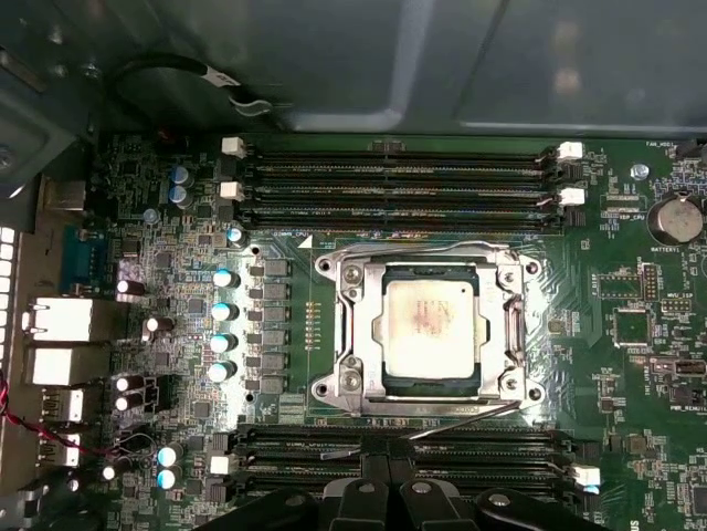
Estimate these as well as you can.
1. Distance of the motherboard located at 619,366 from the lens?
19.4 cm
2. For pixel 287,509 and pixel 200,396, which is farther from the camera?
Pixel 200,396
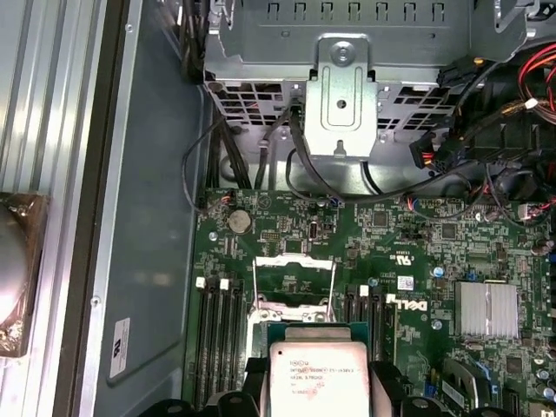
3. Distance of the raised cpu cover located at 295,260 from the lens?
30.1 cm
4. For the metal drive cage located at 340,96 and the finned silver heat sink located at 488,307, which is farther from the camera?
The finned silver heat sink
